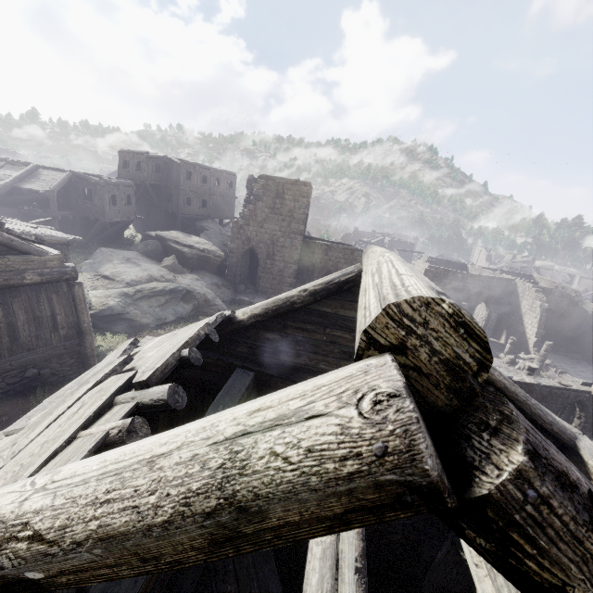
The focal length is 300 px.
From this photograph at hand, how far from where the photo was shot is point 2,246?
789cm

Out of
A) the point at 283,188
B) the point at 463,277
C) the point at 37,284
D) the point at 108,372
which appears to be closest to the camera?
the point at 108,372

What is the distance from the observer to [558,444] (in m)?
5.63

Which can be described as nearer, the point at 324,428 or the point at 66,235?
the point at 324,428

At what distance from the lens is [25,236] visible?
9.23 m

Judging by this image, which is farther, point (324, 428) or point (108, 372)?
point (108, 372)

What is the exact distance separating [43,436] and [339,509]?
3603 mm

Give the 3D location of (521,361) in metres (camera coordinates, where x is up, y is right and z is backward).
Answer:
(-5.90, 20.31, -26.80)

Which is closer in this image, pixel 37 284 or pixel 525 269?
pixel 37 284

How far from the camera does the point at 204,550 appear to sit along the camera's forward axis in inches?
37.9

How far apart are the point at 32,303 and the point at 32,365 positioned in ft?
6.45

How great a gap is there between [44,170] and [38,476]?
29101mm

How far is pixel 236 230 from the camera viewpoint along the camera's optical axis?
81.1ft

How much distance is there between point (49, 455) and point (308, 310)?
416 centimetres

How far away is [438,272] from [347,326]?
3055 centimetres

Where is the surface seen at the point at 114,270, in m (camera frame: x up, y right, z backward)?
(1.66, -11.42, -18.59)

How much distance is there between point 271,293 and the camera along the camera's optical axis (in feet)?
85.5

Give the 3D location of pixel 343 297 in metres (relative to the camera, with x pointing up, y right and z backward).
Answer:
(-0.03, 0.90, -5.69)

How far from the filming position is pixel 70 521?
3.59 ft

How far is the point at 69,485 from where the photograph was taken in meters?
1.20

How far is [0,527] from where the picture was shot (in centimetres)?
122

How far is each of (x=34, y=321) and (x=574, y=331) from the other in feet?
155

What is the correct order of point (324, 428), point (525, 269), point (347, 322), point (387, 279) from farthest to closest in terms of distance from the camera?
1. point (525, 269)
2. point (347, 322)
3. point (387, 279)
4. point (324, 428)
